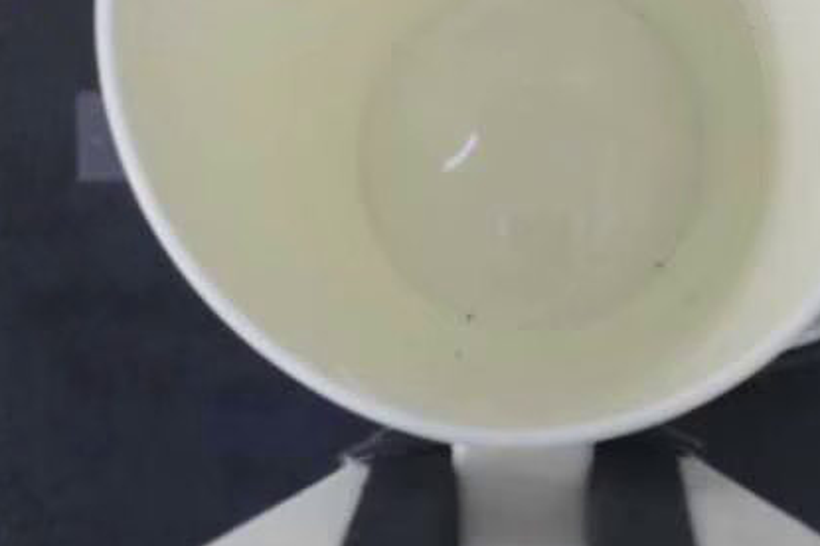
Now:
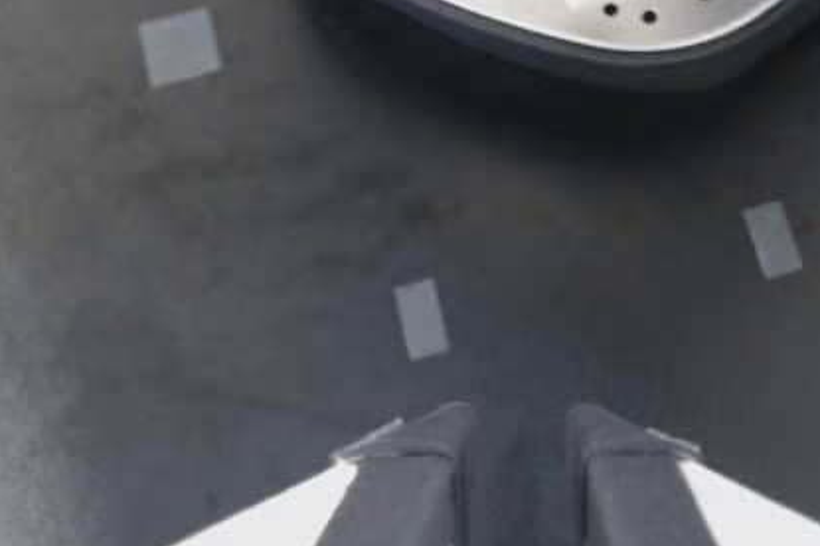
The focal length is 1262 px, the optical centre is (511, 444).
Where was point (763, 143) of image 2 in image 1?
[800, 439]
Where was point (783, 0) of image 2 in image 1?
out of view
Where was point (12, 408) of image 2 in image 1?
out of view
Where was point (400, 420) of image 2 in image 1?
out of view
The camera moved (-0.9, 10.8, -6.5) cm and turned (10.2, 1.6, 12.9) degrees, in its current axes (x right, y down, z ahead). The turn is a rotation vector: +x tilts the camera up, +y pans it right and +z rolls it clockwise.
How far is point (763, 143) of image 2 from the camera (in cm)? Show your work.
Same point in image 1: (800, 439)
Lens distortion: small
Without the rotation = (800, 439) rotated by (-10.2, -1.6, -12.9) degrees = (783, 602)
Parallax in y = 602 - 143 = 459 px
Pixels from centre = 602 - 444 = 158 px
Depth = (focal length * move down - pixels from centre * move ahead) / parallax = (1262 * 10.8 - 158 * (-6.5)) / 459 = (13629.6 - (-1027)) / 459 = 14656.6 / 459 = 31.9 cm
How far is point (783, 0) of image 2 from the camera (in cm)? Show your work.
Same point in image 1: out of view, so can't triangulate
Depth by eye ~ 29.1 cm
